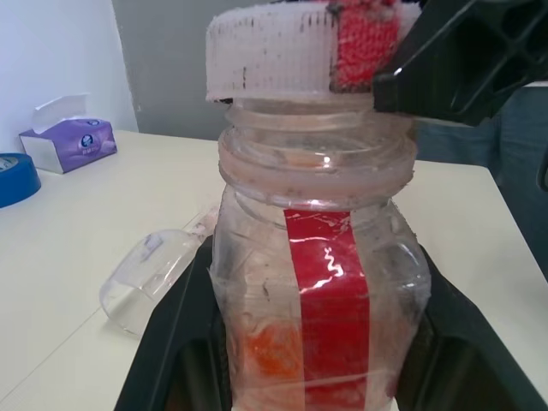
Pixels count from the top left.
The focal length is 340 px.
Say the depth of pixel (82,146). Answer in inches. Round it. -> 24
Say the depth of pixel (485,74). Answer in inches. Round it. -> 2
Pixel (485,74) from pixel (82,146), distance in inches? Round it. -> 27
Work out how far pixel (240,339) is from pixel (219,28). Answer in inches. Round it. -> 2
